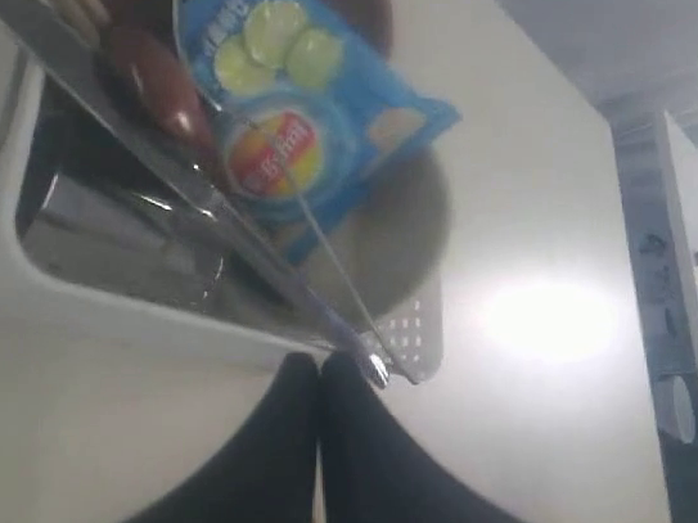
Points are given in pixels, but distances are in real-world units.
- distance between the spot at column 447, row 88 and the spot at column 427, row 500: 579 millimeters.
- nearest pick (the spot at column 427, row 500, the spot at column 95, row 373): The spot at column 427, row 500.
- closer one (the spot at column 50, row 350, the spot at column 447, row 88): The spot at column 50, row 350.
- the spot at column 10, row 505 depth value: 243 millimeters.
